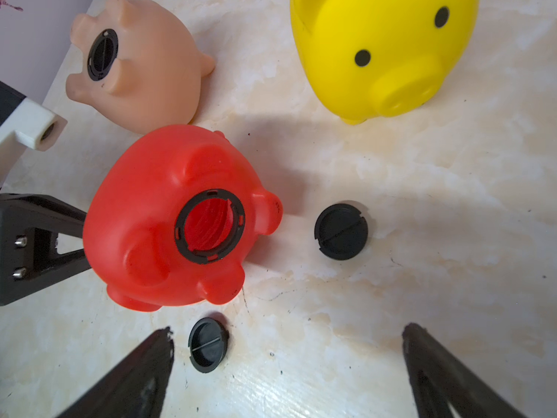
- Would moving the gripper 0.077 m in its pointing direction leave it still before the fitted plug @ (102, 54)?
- Yes
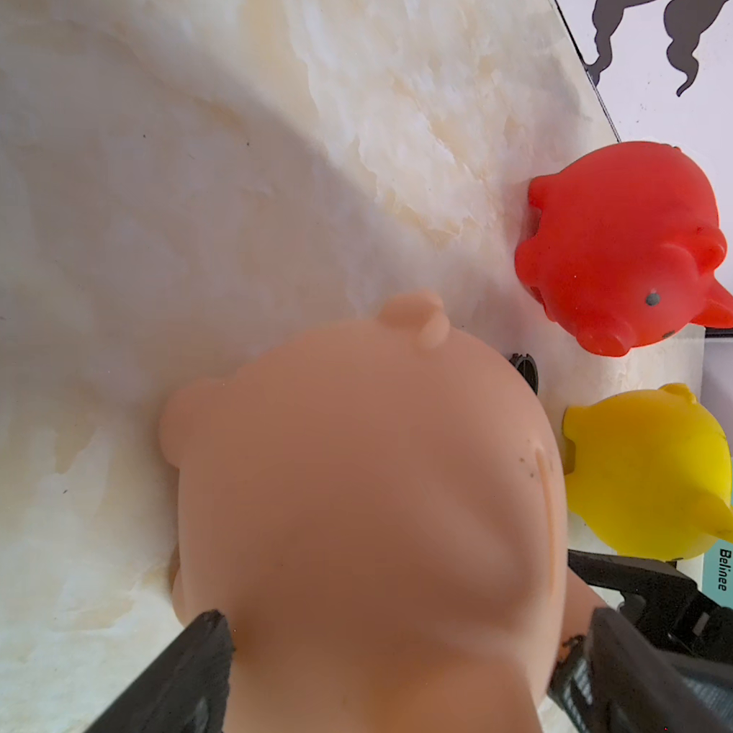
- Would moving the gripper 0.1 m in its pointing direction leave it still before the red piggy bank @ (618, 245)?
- Yes
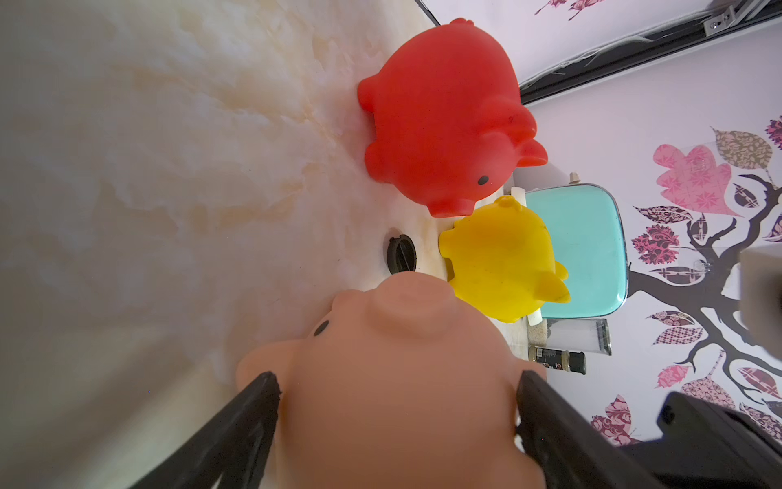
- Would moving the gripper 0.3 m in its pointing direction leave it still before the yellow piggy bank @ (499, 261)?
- No
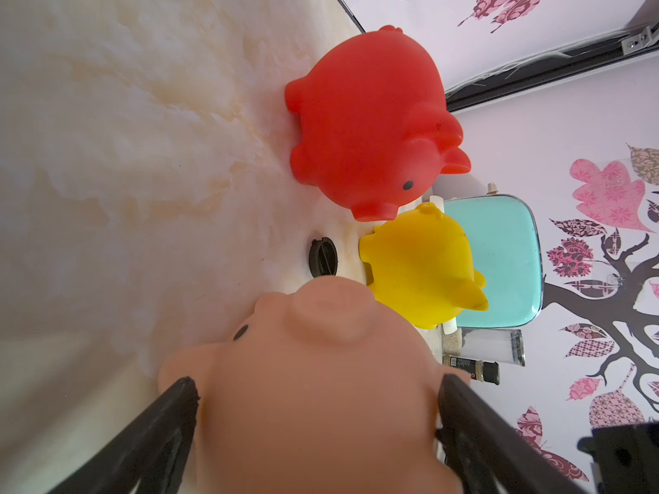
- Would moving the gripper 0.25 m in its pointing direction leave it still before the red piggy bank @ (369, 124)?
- No
